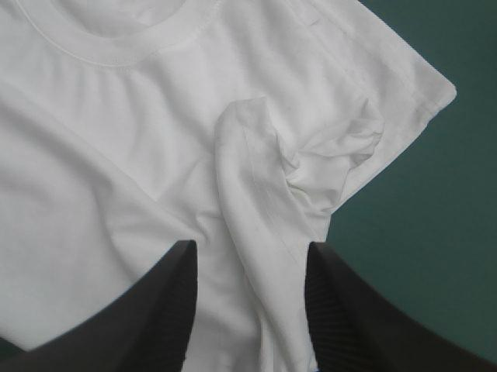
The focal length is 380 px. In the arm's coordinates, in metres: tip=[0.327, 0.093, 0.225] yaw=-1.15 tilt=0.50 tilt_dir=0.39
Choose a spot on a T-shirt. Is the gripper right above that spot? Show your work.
T-shirt: at (218, 123)
Spot straight below the gripper: (244, 244)
Gap right in the image ≈ -0.021 m
Gap up in the image ≈ 0.084 m
Image right, in the arm's axes = (cos(yaw), sin(yaw)) = (cos(-1.15), sin(-1.15)) = (0.408, -0.913)
Image up, in the arm's axes = (-sin(yaw), cos(yaw)) = (0.913, 0.408)
Move = gap right × image right + gap up × image up = -0.021 × (0.408, -0.913) + 0.084 × (0.913, 0.408) = (0.068, 0.053) m
Target = tip + move = (0.327, 0.093) + (0.068, 0.053) = (0.395, 0.146) m
Distance to move = √(0.068² + 0.053²) = 0.086 m
Lined up (within 0.02 m)? 0.086 ≥ 0.02, so no
